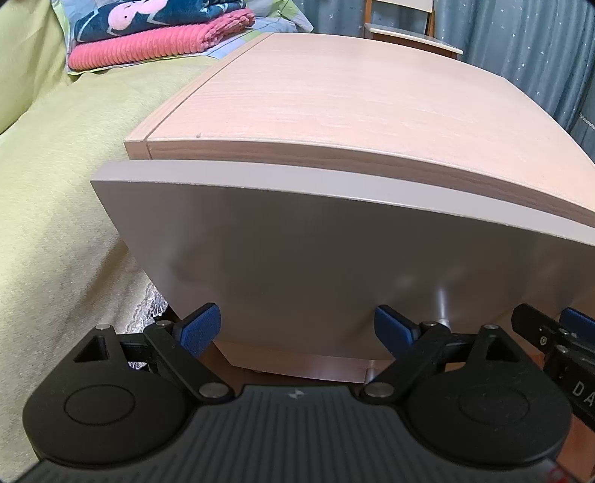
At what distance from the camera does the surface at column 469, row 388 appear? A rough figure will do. Approximately 2 in
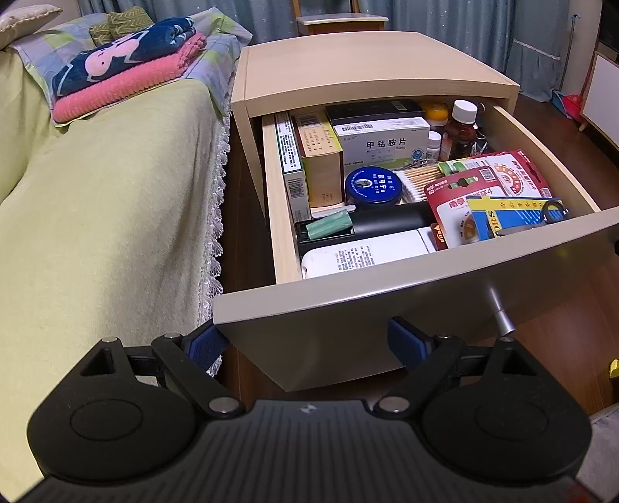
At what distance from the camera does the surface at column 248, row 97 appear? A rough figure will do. Approximately 12 in
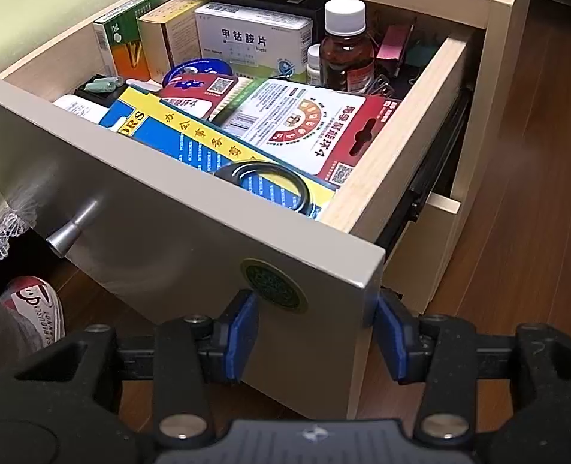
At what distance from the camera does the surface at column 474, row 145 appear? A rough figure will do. Approximately 15 in
